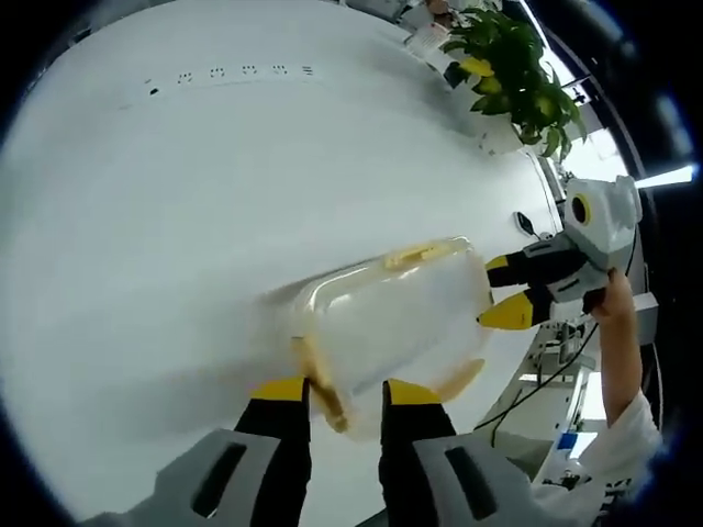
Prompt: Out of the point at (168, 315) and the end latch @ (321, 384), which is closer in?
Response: end latch @ (321, 384)

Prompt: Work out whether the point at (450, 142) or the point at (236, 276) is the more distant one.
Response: point at (450, 142)

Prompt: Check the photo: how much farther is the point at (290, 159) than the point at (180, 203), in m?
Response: 0.053

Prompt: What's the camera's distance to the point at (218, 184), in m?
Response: 0.167

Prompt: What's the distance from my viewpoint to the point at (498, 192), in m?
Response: 0.423

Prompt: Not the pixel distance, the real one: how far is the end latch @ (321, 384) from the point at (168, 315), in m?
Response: 0.126

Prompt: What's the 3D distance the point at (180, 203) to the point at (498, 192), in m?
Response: 0.566

